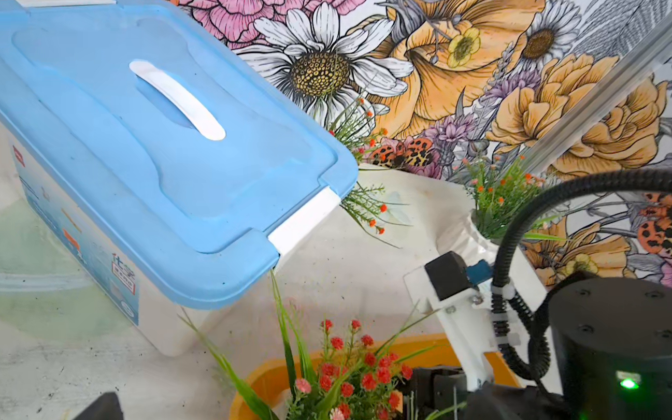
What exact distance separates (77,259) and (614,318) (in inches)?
16.89

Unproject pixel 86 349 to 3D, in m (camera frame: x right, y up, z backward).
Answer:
(-0.235, -0.123, -0.302)

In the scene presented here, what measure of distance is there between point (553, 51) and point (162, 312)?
30.24 inches

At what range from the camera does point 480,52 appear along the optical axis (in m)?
0.659

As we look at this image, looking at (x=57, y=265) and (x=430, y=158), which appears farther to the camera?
(x=430, y=158)

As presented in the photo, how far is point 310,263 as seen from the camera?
498 mm

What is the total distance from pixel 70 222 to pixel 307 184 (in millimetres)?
215

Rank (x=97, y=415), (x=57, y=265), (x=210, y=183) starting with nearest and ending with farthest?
(x=97, y=415) → (x=210, y=183) → (x=57, y=265)

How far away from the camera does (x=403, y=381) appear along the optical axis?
264 mm

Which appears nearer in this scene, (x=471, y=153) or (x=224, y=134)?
(x=224, y=134)

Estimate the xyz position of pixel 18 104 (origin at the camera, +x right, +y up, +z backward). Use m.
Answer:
(-0.224, 0.070, -0.224)

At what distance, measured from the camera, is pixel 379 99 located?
675mm

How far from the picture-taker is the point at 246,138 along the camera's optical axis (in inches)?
12.45

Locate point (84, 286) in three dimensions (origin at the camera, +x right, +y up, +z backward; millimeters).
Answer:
(-261, -74, -333)

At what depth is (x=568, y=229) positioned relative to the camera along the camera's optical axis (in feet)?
2.681

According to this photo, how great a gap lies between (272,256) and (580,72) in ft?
2.530

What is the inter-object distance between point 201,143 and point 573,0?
2.193 ft

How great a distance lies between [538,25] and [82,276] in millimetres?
773

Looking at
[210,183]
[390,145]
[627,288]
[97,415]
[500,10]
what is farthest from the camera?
[390,145]

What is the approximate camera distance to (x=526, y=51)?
26.76 inches

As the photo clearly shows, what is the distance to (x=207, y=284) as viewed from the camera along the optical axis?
206 millimetres

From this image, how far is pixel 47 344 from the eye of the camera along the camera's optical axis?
0.289 meters

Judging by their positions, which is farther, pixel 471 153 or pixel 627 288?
pixel 471 153
